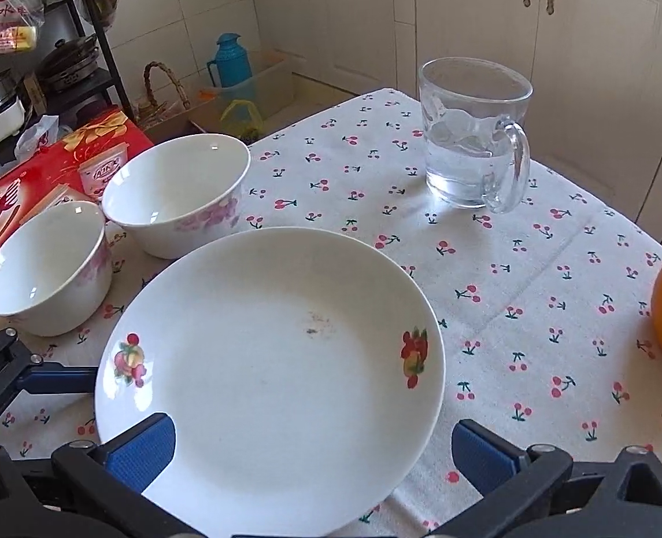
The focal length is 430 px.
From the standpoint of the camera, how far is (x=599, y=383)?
20.9 centimetres

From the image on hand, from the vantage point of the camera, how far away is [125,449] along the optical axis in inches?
3.65

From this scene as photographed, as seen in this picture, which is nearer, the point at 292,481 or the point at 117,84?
the point at 292,481

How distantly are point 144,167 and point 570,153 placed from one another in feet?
3.240

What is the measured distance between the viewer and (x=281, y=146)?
39.1 cm

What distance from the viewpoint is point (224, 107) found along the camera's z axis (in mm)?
1409

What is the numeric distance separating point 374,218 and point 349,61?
1276mm

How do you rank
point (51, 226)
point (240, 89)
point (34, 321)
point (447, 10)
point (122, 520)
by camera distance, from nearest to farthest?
point (122, 520) < point (34, 321) < point (51, 226) < point (447, 10) < point (240, 89)

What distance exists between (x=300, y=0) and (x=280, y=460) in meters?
1.588

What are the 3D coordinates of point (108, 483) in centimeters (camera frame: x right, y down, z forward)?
(-4.3, 4.0, 6.8)

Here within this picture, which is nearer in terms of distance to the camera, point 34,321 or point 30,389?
point 30,389

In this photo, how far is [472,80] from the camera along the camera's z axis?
287 mm

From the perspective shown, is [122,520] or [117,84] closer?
[122,520]

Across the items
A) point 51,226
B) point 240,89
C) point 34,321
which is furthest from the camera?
point 240,89

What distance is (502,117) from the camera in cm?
24.7

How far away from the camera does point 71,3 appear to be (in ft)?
3.503

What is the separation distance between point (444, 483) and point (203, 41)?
1.782m

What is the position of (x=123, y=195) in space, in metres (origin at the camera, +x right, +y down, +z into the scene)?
(-0.152, -0.058, 0.291)

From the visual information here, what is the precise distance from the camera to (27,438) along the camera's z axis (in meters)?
0.208

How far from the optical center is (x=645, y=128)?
72.2cm

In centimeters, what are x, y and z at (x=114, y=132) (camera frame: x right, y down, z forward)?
(-29.6, -19.9, 52.7)

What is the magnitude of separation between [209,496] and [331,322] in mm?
118

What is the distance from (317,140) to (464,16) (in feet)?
2.772
